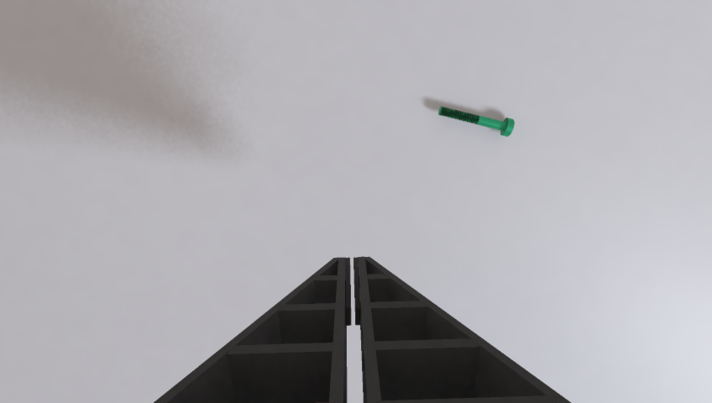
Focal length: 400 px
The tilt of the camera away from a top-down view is 14°.
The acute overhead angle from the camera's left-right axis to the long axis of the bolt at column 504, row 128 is 13°.
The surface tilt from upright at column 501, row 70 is 90°.
